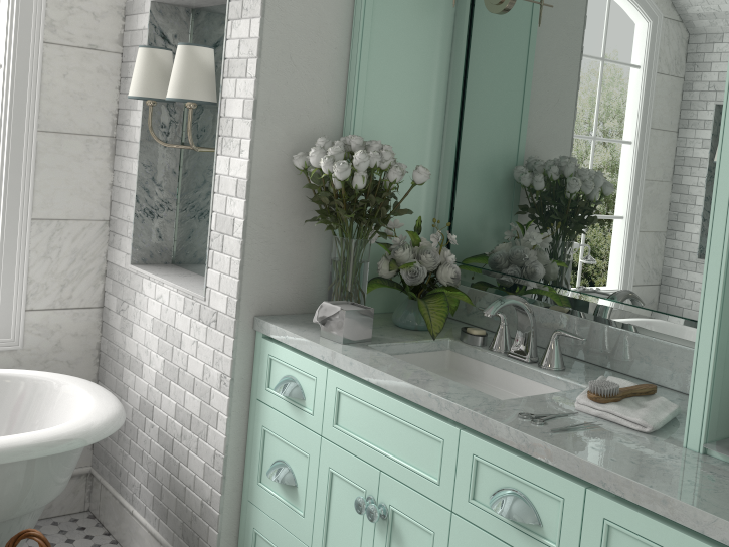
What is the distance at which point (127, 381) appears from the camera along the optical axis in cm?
379

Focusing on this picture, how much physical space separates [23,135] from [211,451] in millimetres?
1553

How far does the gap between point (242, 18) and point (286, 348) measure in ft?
3.66

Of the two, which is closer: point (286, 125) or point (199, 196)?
point (286, 125)

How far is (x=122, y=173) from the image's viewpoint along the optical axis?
3848 millimetres

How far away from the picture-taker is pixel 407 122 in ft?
10.6

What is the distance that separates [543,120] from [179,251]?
1.69 m

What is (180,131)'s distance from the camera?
12.4ft

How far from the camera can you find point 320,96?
306 centimetres

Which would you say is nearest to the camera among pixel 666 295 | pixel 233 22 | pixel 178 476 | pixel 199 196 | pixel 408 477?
pixel 408 477

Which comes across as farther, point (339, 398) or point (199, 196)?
point (199, 196)

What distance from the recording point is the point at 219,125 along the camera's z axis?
3.12 metres

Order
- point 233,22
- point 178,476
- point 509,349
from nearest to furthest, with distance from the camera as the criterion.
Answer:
point 509,349, point 233,22, point 178,476

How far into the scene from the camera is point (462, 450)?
2236 millimetres

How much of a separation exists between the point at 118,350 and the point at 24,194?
0.76 meters

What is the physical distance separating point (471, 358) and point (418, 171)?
631mm

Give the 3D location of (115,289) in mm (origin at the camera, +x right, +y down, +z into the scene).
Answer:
(-1069, 63, 3907)

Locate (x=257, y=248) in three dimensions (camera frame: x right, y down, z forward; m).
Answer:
(-0.36, -0.08, 3.03)

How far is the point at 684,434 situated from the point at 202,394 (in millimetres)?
1724

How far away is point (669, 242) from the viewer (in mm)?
2558

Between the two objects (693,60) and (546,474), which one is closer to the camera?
(546,474)

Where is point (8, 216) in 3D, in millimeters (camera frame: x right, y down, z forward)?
(-1452, -236, 3715)

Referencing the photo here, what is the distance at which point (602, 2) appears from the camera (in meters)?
2.72
